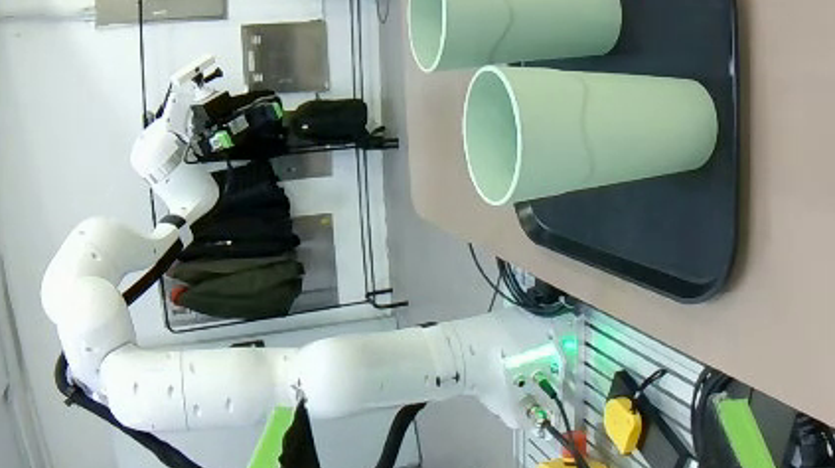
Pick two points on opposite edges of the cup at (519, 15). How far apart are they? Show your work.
True size ≈ 17.1 cm
Opposite edges: (409, 15), (620, 15)
Size in the image = 620 - 409 = 211 px
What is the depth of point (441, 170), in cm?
101.2
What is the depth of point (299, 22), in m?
3.950
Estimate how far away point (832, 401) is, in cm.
40.1
